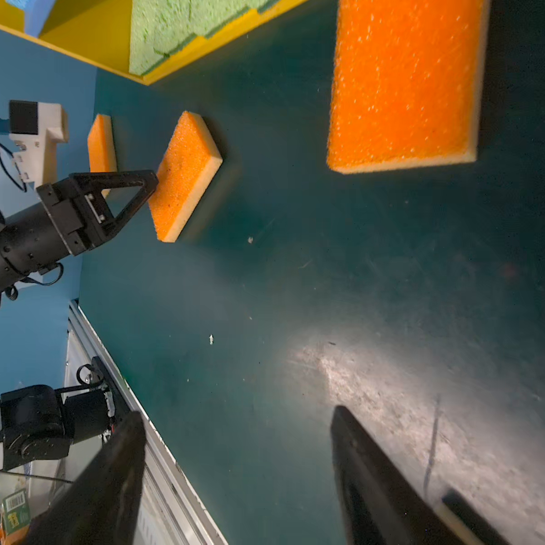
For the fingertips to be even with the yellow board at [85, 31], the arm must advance 36.3 cm.
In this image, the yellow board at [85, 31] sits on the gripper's left.
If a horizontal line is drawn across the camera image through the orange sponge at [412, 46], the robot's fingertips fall below it.
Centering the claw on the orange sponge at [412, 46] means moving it 9.1 cm right and 10.3 cm up.
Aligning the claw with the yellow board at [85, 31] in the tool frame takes 16.6 cm left and 14.0 cm up.
